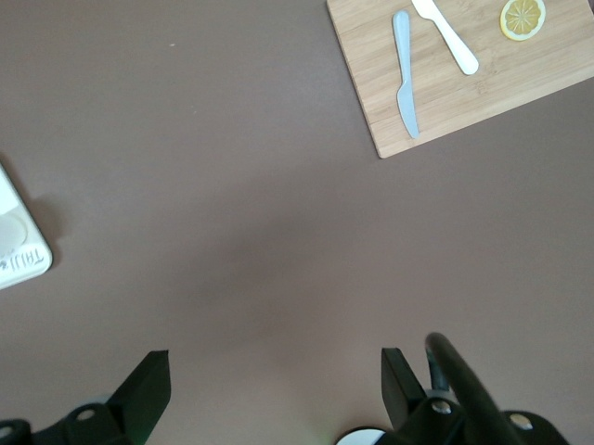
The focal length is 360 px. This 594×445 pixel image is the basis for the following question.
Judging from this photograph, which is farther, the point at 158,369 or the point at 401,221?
the point at 401,221

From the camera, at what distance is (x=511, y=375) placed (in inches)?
25.84

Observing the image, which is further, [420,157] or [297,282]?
[297,282]

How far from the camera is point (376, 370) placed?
26.04 inches

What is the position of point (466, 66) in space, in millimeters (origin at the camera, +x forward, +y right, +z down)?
(511, 240, -226)

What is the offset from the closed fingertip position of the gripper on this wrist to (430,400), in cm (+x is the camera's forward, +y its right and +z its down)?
(-5.6, 5.1, -0.6)

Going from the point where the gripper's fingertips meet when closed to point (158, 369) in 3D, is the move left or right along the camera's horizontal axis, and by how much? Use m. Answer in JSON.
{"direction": "left", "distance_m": 0.043}

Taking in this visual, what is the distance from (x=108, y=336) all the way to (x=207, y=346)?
0.185 metres

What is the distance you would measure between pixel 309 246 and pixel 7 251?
1.701 feet

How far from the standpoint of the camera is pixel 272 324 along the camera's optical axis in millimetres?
641

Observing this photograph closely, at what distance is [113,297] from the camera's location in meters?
0.637

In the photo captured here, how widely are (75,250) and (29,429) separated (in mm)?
600

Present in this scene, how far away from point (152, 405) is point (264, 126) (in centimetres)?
47.3

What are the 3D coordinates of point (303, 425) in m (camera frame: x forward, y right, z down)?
(0.699, 0.010, 0.396)

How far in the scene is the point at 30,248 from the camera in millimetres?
612

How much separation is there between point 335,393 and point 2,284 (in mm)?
630

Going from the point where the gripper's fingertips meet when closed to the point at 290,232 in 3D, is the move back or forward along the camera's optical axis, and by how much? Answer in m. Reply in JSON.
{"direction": "forward", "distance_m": 0.432}

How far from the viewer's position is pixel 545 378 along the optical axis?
657mm

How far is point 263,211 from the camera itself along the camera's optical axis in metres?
0.588

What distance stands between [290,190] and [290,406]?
421 mm

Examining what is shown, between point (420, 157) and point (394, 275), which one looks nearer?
point (420, 157)

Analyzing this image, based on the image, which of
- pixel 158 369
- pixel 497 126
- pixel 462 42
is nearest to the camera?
pixel 158 369

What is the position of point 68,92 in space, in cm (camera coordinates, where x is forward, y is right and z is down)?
(54.6, -35.5, -20.3)

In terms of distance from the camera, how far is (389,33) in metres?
0.505

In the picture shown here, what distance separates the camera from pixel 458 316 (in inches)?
24.73

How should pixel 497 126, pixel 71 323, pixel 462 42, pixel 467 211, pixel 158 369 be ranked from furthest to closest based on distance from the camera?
pixel 71 323 → pixel 467 211 → pixel 497 126 → pixel 462 42 → pixel 158 369

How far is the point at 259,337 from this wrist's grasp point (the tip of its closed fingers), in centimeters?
51.1
